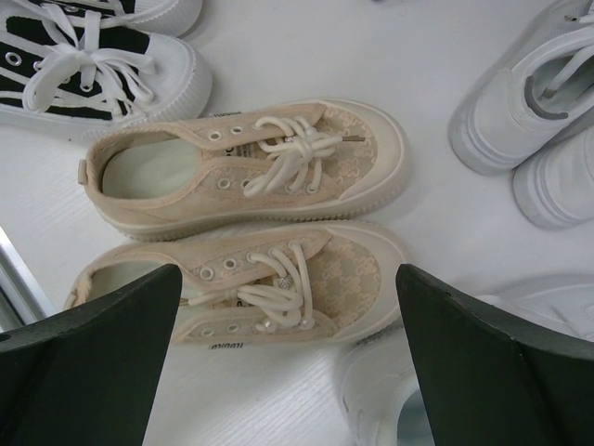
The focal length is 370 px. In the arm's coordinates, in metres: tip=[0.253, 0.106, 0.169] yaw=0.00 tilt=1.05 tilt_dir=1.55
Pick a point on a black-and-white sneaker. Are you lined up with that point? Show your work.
Black-and-white sneaker: pixel (77, 83)
Where the gripper would land if it went straight down: (283, 281)
Error right in the picture ≈ -0.156 m
Error up in the picture ≈ 0.145 m
Picture right, in the arm's axes = (cos(yaw), sin(yaw)) = (cos(0.00), sin(0.00)) = (1.000, 0.000)
Picture up, in the arm's axes = (-sin(yaw), cos(yaw)) = (0.000, 1.000)
Move = error right × picture right + error up × picture up = -0.156 × (1.000, 0.000) + 0.145 × (0.000, 1.000) = (-0.156, 0.145) m
Goal = tip + move = (0.253, 0.106) + (-0.156, 0.145) = (0.097, 0.251) m
Length of the move = √((-0.156)² + 0.145²) = 0.213 m
Lined up (within 0.02 m)? 0.213 ≥ 0.02, so no
